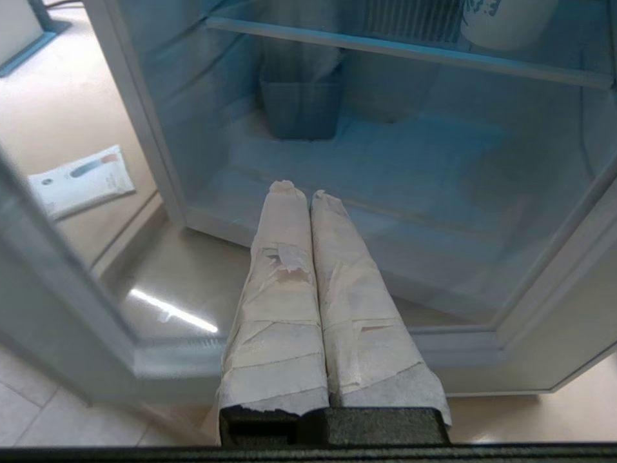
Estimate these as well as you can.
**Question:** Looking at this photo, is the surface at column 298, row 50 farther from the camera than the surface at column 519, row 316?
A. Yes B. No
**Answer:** A

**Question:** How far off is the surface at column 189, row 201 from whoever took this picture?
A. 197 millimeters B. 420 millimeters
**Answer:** B

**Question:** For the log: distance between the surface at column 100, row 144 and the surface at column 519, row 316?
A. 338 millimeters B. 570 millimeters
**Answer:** B

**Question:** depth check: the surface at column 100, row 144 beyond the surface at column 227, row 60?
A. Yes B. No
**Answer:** A

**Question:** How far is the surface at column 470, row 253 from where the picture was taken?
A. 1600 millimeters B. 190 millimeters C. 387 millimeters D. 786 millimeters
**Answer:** C

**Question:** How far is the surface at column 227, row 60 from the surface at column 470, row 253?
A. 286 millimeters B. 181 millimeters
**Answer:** A

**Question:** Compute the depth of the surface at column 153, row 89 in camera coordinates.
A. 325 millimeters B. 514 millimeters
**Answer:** A

